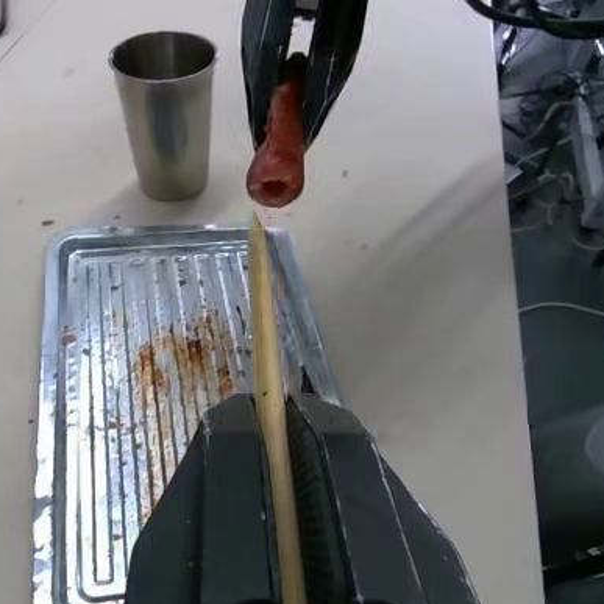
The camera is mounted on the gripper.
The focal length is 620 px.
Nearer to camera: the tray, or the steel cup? The tray
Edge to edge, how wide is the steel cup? About 2.0 inches
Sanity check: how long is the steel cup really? About 3.9 inches
